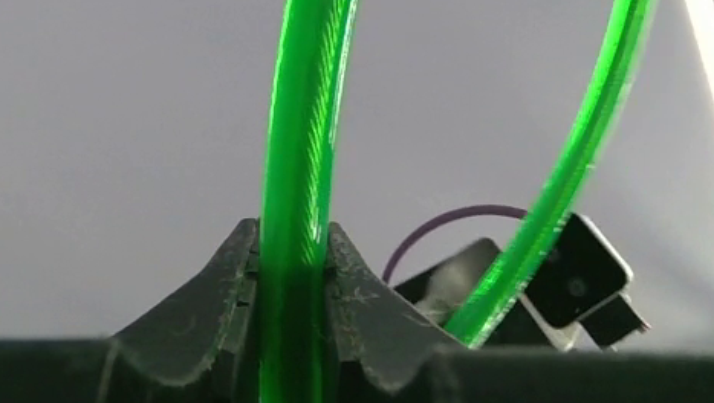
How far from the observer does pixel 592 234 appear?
0.305 meters

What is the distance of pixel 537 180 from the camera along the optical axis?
770 mm

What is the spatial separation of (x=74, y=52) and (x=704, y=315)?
79.8cm

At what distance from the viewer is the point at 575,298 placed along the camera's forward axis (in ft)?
0.997

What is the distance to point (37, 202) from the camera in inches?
26.35

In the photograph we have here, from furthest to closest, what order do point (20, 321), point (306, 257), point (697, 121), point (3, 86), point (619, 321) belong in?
point (697, 121), point (20, 321), point (3, 86), point (619, 321), point (306, 257)

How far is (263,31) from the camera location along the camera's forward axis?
683 mm

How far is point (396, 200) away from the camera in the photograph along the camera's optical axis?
74.5 centimetres

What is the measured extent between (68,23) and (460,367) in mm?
705

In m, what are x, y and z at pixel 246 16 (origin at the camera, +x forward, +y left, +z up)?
(0.677, 0.117, 0.197)

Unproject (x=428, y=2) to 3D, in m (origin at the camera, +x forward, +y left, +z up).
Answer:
(0.704, -0.077, 0.216)

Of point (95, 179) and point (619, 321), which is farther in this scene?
point (95, 179)

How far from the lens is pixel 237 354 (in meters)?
0.080

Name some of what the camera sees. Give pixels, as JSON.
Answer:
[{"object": "cable", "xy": [295, 280]}]

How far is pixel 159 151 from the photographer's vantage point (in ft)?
2.251

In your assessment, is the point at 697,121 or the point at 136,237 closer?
the point at 136,237

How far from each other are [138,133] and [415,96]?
0.989 feet

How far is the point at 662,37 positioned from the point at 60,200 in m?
0.690
